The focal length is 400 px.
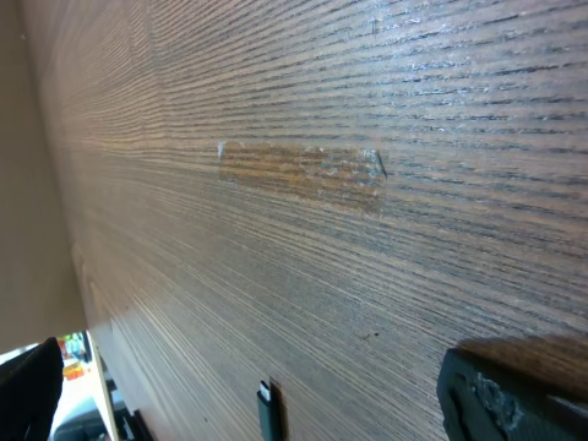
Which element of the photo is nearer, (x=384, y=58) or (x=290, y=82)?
(x=384, y=58)

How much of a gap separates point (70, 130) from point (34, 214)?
36.7cm

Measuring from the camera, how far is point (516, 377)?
87 millimetres

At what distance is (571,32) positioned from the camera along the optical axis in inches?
2.64

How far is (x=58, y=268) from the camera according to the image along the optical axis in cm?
76.1

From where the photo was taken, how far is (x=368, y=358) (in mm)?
122

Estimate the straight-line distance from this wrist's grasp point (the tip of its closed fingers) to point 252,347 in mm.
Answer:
94

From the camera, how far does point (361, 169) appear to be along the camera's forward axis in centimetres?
10.7

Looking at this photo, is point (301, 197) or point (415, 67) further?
point (301, 197)

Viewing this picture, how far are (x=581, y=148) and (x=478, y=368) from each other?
0.047 m

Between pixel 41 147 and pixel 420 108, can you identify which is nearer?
pixel 420 108

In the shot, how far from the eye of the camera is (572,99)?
6.9 centimetres

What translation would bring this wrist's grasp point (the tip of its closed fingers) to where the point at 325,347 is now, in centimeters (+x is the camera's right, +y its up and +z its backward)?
(2.0, -0.9, -4.4)

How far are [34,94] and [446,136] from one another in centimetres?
80.8

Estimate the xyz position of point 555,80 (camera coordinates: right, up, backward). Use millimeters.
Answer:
(43, 23, -70)

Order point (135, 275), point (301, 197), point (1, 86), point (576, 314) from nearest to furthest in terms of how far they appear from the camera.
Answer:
point (576, 314), point (301, 197), point (135, 275), point (1, 86)

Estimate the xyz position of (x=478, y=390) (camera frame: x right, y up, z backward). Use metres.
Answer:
(0.038, -0.035, -0.086)

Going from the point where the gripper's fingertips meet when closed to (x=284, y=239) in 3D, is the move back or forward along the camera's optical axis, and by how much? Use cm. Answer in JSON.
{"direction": "forward", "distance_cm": 4.9}

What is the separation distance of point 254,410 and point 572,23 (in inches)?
7.69

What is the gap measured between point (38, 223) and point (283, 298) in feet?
2.493

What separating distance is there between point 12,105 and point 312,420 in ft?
2.587

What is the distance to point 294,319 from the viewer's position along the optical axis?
150mm

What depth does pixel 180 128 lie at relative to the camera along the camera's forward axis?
7.63 inches

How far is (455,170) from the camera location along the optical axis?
0.286 ft

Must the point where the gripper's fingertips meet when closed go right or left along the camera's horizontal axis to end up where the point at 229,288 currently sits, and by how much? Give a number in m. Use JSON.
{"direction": "left", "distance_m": 0.022}

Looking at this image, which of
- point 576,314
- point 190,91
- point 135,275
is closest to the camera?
point 576,314

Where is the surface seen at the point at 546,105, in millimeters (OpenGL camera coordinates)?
(43, 20, -72)
